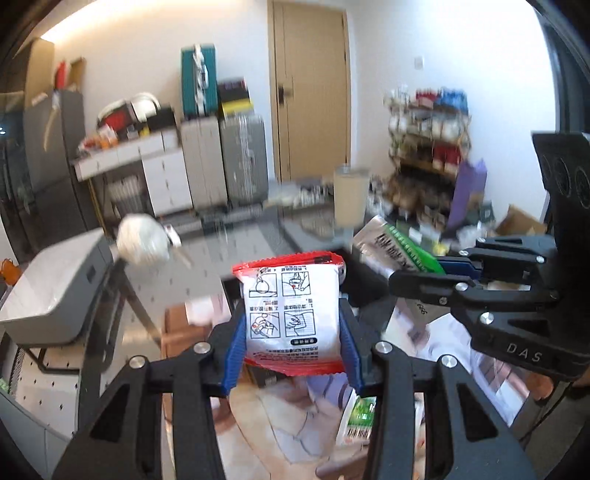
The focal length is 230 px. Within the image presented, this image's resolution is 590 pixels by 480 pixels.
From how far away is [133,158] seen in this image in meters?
1.313

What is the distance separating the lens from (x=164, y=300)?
1.098ft

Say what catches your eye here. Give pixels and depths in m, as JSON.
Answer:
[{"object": "white pouch", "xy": [291, 314], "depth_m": 0.105}]

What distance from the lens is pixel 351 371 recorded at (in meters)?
0.077

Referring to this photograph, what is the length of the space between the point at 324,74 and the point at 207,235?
233.8 cm

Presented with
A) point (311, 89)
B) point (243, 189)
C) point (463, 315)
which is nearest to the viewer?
point (463, 315)

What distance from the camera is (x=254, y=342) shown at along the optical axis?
0.330 feet

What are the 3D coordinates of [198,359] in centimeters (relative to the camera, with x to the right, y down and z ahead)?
(-3.4, 4.1, 6.9)

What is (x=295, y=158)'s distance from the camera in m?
2.323

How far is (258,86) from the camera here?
5.858ft

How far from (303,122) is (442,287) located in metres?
2.419

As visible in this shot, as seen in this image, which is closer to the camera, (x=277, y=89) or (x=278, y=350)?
(x=278, y=350)

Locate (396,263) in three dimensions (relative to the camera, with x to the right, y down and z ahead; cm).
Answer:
(6.6, 1.1, 13.5)

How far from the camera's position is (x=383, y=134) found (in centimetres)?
198.3

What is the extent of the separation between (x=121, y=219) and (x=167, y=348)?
1.918 meters

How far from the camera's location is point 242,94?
150.4 cm

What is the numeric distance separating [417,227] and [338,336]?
153.3cm
